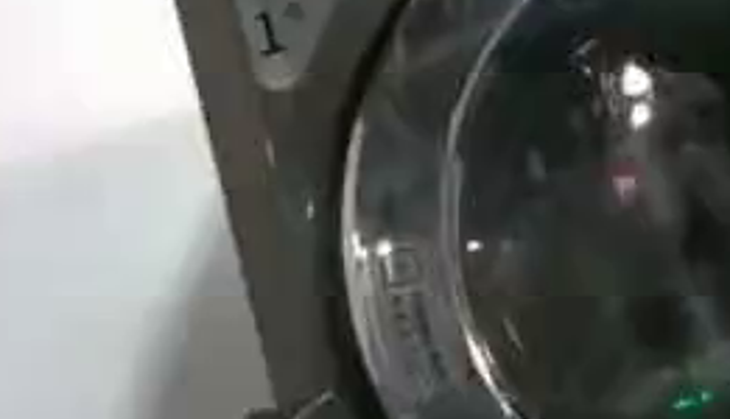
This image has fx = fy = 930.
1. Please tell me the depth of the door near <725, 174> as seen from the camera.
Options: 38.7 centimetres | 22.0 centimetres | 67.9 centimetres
67.9 centimetres
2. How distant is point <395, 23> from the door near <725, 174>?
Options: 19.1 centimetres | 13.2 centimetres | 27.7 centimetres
27.7 centimetres
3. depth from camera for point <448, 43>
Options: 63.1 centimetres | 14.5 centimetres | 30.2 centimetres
63.1 centimetres
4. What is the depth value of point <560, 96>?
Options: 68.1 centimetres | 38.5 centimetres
68.1 centimetres
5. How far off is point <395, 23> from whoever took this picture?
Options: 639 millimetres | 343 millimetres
639 millimetres
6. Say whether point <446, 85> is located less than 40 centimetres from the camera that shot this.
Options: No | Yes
No
